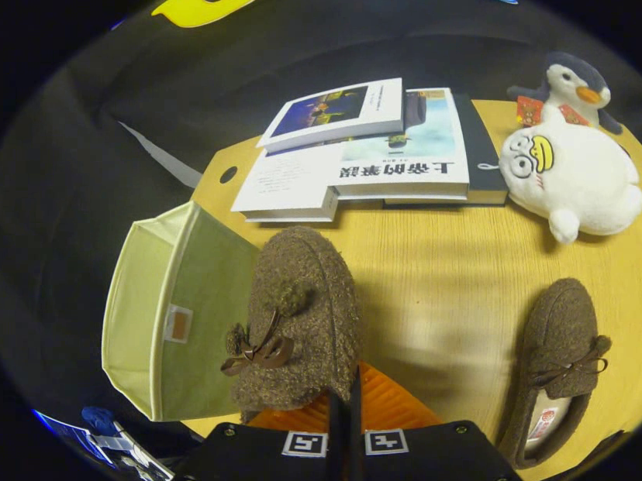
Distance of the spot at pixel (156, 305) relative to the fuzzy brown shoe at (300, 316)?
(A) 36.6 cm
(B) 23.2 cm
(A) 36.6 cm
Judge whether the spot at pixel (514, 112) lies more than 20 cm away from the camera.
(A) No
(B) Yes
(B) Yes
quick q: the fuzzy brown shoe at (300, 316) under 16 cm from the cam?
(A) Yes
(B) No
(A) Yes
